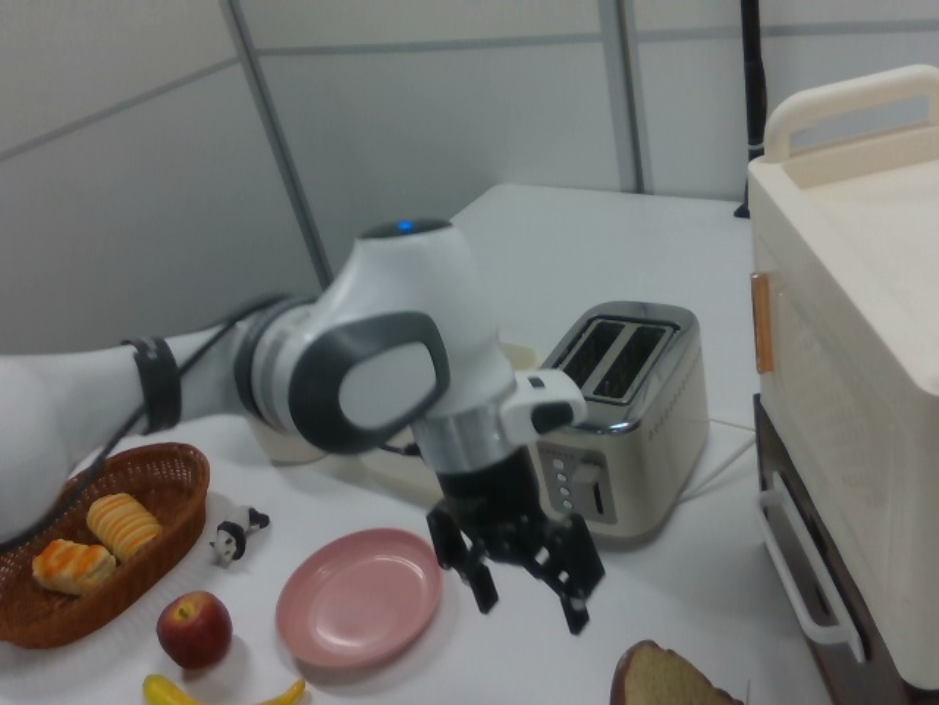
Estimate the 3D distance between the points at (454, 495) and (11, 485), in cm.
31.5
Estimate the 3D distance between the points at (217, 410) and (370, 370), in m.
0.151
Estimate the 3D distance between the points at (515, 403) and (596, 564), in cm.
14.9
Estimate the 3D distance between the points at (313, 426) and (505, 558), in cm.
23.0
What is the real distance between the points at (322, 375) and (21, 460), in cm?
17.5
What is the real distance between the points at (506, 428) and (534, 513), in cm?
8.3
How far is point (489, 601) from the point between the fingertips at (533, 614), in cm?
4.4
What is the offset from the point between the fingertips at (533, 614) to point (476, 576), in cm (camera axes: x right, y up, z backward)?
-4.8, 2.9, -1.2
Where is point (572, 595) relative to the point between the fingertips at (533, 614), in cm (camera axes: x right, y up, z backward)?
2.7, 3.0, 5.2
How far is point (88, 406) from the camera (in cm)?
56.1
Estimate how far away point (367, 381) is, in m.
0.565
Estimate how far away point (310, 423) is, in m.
0.565
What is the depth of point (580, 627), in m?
0.713
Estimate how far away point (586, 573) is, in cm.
68.8
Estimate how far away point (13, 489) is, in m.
0.458
